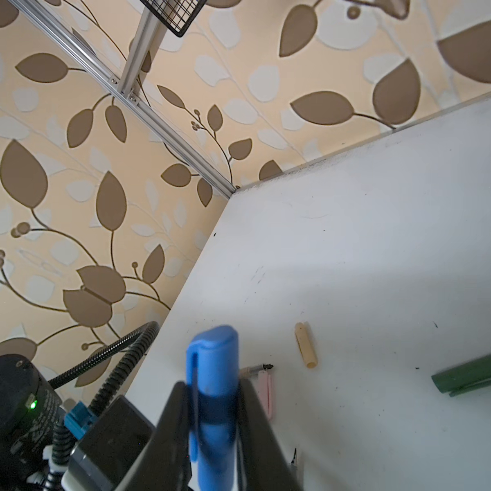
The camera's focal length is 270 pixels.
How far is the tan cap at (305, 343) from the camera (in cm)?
32.7
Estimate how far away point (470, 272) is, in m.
0.261
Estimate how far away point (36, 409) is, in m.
0.173
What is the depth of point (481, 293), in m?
0.246
